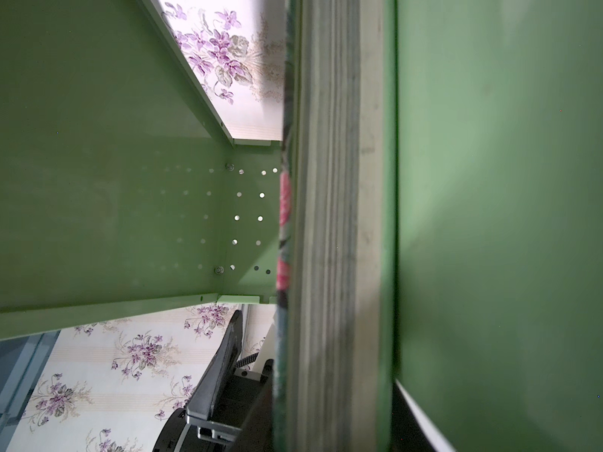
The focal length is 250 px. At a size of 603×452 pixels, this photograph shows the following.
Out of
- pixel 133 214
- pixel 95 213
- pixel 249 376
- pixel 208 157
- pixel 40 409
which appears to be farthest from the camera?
pixel 40 409

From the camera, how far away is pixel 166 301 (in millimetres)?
215

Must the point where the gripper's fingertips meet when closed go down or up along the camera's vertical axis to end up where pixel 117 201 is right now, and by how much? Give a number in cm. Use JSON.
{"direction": "up", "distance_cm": 6.5}

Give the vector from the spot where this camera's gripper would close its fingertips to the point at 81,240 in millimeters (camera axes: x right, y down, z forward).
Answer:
(-130, -42, 61)

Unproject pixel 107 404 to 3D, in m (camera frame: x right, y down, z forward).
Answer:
(-0.530, 0.462, 0.766)

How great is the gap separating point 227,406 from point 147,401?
71.0cm

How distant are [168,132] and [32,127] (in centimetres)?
11.2

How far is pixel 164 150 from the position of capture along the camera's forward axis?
0.232 m

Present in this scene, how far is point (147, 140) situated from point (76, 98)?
5.9 cm

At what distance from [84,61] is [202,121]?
139mm

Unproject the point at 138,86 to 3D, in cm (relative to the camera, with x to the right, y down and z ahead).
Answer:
(-11.8, -9.6, 19.8)

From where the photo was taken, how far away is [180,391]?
766mm

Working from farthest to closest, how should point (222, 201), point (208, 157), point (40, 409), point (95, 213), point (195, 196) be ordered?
point (40, 409)
point (222, 201)
point (208, 157)
point (195, 196)
point (95, 213)

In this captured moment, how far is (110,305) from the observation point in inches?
6.44

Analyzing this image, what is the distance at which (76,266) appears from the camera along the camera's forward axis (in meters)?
0.150

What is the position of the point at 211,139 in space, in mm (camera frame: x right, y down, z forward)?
(-106, -98, 320)

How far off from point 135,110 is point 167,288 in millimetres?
135

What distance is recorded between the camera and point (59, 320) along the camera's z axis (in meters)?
0.132

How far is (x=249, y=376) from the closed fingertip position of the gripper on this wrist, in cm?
20.3

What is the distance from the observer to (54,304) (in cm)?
13.6

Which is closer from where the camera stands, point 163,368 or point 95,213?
point 95,213

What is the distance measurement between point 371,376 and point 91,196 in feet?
0.589

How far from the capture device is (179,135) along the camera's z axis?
0.255m

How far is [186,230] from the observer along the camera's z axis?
0.891 feet

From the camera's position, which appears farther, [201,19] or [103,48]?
[201,19]

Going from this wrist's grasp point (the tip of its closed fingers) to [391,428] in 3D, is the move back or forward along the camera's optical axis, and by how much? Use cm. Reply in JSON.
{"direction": "back", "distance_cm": 3.7}

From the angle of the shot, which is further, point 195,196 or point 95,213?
point 195,196
